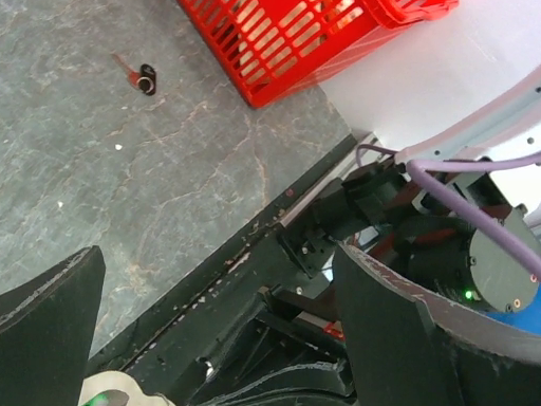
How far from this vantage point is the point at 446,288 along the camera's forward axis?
289mm

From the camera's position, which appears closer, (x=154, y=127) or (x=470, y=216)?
(x=470, y=216)

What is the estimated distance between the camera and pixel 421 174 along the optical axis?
375 millimetres

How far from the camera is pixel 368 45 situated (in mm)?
655

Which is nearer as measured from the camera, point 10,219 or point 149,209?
point 10,219

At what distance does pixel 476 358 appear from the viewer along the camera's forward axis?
0.07m

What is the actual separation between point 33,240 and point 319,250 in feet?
1.17

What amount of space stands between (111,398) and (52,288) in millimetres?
260

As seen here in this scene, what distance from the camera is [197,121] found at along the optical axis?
22.38 inches

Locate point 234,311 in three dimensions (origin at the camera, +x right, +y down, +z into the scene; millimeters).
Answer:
(-40, 114, 481)

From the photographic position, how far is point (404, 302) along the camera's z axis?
9.9 cm

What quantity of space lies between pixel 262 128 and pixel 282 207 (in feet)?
0.41

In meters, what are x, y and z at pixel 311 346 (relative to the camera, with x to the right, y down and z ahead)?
(0.025, 0.091, 0.294)

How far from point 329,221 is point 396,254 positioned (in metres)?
0.27

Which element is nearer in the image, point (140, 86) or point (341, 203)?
point (140, 86)

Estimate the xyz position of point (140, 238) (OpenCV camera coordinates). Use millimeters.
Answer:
(-129, 35, 438)

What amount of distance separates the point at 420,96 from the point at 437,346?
79.0 centimetres

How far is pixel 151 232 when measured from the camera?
452 millimetres

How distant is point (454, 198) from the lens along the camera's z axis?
32.6 cm

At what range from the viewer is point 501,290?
10.98 inches

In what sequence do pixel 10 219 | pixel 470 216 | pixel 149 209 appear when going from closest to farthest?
pixel 470 216 < pixel 10 219 < pixel 149 209

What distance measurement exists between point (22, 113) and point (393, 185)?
39.7cm

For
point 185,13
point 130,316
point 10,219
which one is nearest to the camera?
point 10,219
